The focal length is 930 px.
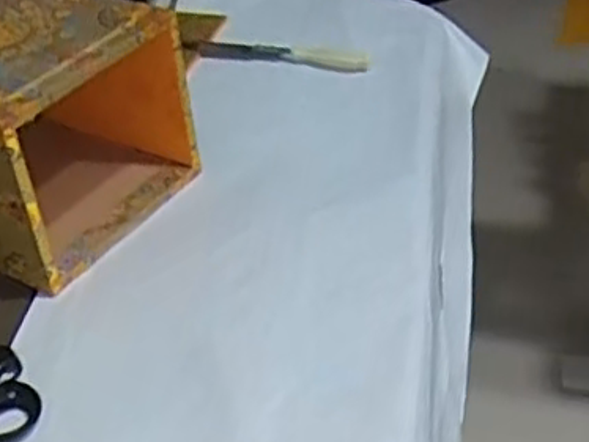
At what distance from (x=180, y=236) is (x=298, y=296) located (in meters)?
0.110

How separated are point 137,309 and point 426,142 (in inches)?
13.02

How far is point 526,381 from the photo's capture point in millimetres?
1480

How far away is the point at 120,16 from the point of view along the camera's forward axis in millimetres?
671

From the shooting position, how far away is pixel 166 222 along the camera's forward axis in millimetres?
711

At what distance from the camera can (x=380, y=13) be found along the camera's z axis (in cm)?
97.3

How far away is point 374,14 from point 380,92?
0.132 meters

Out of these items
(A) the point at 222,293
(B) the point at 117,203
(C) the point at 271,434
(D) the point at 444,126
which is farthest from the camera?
(D) the point at 444,126

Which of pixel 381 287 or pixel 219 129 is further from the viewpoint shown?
pixel 219 129

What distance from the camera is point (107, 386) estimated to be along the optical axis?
59.0cm

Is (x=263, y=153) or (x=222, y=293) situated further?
(x=263, y=153)

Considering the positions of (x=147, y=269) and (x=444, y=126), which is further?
(x=444, y=126)

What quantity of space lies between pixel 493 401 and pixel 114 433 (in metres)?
0.973

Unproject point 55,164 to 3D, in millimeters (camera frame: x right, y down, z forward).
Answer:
(-203, -48, 795)

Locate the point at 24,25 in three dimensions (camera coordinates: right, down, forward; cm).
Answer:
(-19.4, -14.0, 67.3)

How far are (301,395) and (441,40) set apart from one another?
19.24 inches

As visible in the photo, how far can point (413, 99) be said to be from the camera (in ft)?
2.901

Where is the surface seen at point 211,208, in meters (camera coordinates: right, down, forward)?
(-0.064, -0.010, 0.721)

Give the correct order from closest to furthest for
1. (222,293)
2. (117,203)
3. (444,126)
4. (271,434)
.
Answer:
(271,434), (222,293), (117,203), (444,126)

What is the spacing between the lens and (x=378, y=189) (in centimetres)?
75.2

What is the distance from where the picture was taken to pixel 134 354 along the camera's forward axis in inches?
23.97

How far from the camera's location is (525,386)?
147.0cm

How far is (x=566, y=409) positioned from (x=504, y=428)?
11.6cm
